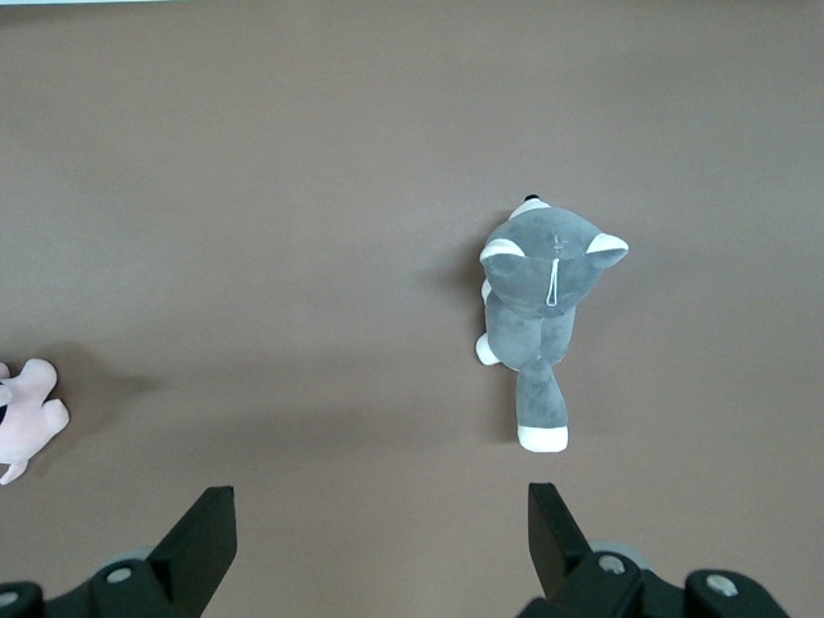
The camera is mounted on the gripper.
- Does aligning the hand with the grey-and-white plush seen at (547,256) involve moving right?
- yes
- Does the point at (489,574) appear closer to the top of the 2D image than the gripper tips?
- No.
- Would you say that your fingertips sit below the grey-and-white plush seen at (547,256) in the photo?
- Yes.
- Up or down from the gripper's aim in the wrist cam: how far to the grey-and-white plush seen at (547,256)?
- Nudge it 0.075 metres up.
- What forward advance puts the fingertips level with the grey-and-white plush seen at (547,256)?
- The grey-and-white plush seen at (547,256) is 0.310 metres ahead.
